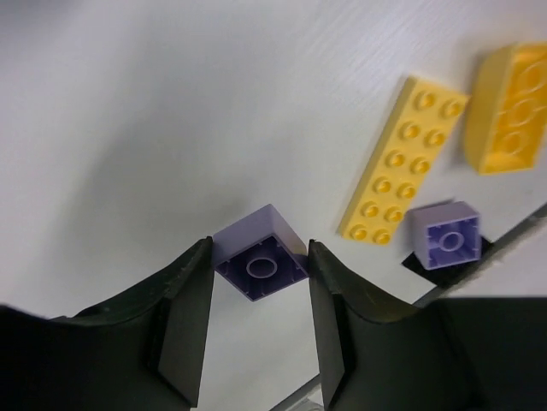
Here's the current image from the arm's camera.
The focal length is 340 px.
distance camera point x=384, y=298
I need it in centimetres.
Point x=384, y=298 sits 8.2 cm from the camera.
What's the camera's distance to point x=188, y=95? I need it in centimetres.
The distance between the lens and point x=188, y=95 is 15.5 cm.
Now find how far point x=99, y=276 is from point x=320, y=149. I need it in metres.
The vector from point x=320, y=149 to point x=99, y=276 has a length of 0.150 m.
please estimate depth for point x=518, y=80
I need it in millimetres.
Relative to the camera, point x=518, y=80 sits at a depth of 153 mm.
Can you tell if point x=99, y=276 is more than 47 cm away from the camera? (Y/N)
N
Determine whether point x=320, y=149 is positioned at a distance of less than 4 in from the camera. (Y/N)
N
